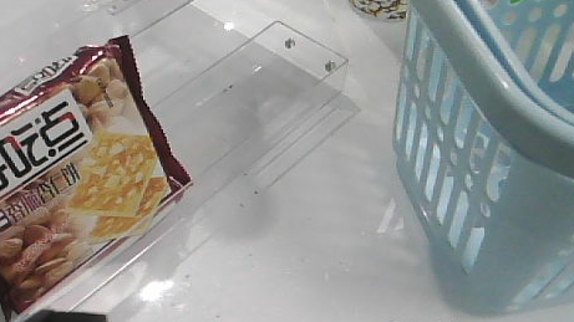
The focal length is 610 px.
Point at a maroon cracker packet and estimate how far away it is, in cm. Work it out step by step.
Position in the image: (59, 172)
Endpoints: (4, 94), (103, 247)
Apparent size = √((103 − 4)² + (247 − 94)²) = 182 px
Real size ≈ 11.1 cm
Distance = focal length × real size / apparent size = 610 × 11.1 / 182 = 37.2 cm
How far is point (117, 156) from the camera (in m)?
0.377
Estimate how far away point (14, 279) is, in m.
0.356
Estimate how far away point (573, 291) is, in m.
0.377
